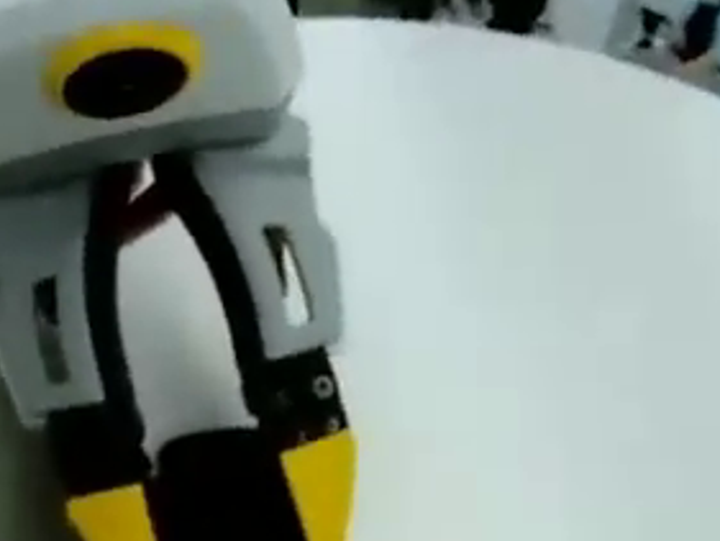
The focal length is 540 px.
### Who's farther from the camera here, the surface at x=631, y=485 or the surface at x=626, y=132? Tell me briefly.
The surface at x=626, y=132 lies farther out.

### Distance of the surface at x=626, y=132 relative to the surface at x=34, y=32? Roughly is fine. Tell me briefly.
My estimate is 549 mm.

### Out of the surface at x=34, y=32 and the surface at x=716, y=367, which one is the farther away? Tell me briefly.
It would be the surface at x=716, y=367.

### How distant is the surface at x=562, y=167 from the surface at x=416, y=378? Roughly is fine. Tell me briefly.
Best guess: 255 mm.

